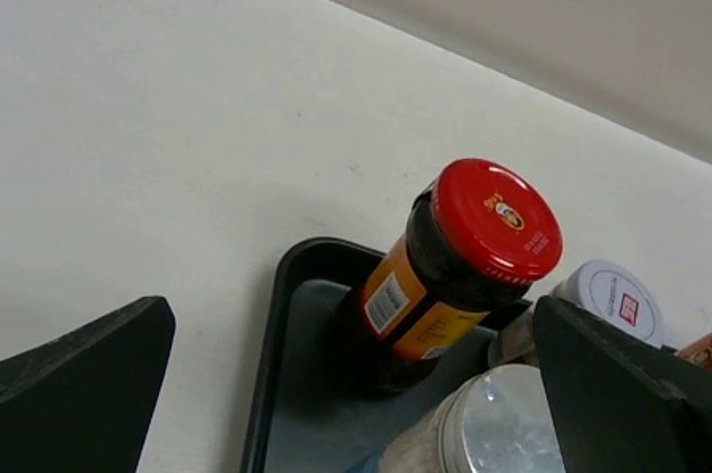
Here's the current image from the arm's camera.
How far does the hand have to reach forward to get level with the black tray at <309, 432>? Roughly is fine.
Roughly 0.05 meters.
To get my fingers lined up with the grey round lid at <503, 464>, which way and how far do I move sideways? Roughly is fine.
0.04 meters right, roughly.
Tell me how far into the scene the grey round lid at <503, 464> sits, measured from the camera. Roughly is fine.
0.18 meters.
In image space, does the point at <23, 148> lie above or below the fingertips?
The point at <23, 148> appears above the fingertips in the photo.
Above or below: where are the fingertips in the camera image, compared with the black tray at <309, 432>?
In the camera image, the fingertips are above the black tray at <309, 432>.
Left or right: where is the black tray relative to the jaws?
I'm going with left.
